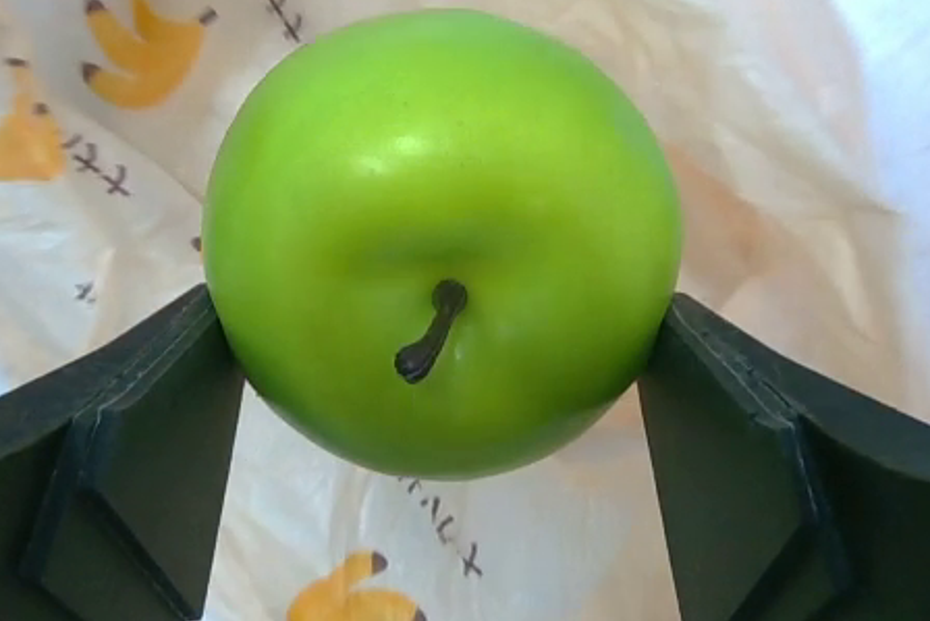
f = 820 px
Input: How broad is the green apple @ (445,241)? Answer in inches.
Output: It measures about 2.7 inches.
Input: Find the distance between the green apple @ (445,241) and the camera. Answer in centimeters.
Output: 10.9 centimeters, roughly.
